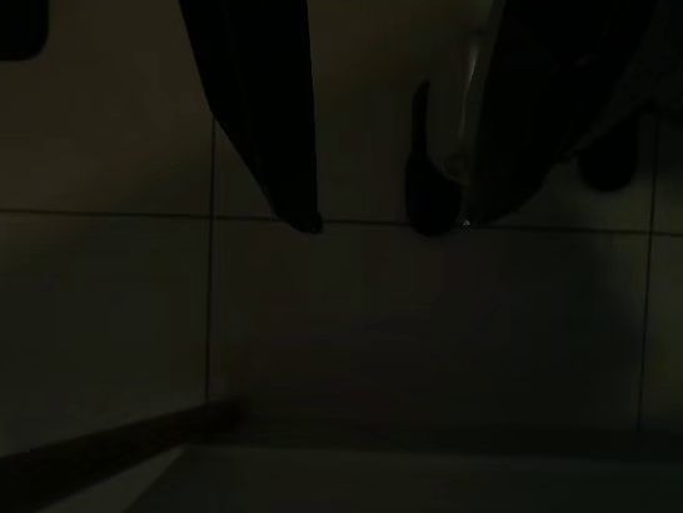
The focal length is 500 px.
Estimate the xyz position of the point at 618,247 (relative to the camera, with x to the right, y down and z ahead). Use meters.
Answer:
(0.364, -0.012, 0.642)

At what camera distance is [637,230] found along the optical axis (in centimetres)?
64.0

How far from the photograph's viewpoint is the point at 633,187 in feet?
2.097

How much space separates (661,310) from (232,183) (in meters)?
0.594

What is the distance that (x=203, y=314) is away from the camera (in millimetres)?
677

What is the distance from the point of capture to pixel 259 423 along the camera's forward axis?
668 mm

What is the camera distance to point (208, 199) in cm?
67.5

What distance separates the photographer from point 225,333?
2.217 ft

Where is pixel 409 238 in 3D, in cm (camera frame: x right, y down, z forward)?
(9.0, -2.3, 65.9)

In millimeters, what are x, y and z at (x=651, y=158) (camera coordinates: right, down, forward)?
(400, -127, 636)

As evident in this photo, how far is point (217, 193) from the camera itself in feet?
2.214

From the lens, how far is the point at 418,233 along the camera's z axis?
0.659 meters

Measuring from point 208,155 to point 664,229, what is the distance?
60.9 cm

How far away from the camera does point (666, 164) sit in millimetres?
635
